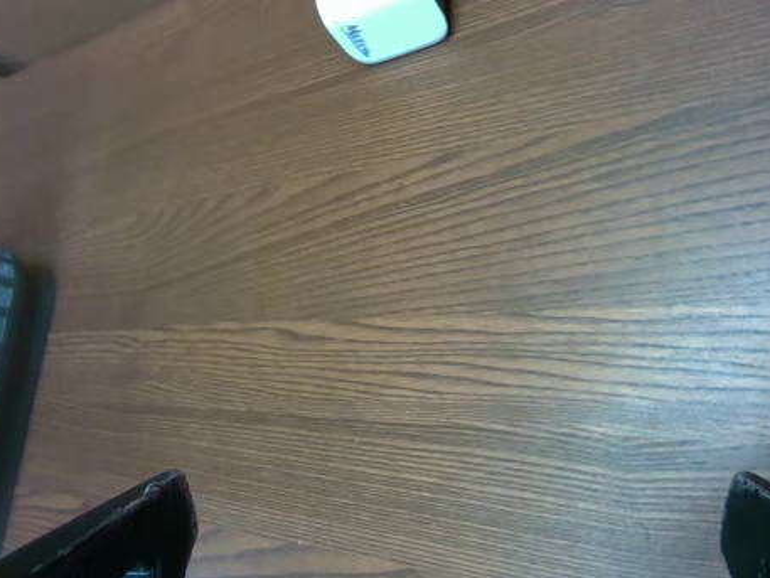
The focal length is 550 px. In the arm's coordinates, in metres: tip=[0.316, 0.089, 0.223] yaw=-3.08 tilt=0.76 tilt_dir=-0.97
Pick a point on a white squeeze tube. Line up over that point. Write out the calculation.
White squeeze tube: at (379, 27)
Where the gripper would land: (641, 445)
Offset right in the image ≈ -0.165 m
Offset up in the image ≈ 0.299 m
Image right, in the arm's axes = (cos(yaw), sin(yaw)) = (cos(-3.08), sin(-3.08)) = (-0.998, -0.062)
Image up, in the arm's axes = (-sin(yaw), cos(yaw)) = (0.062, -0.998)
Move = offset right * image right + offset up * image up = -0.165 * (-0.998, -0.062) + 0.299 * (0.062, -0.998) = (0.183, -0.288) m
Target = tip + move = (0.316, 0.089) + (0.183, -0.288) = (0.499, -0.199) m
Distance to move = sqrt(0.183^2 + (-0.288)^2) = 0.341 m
Lined up before moving (within 0.02 m)? 0.341 >= 0.02, so no
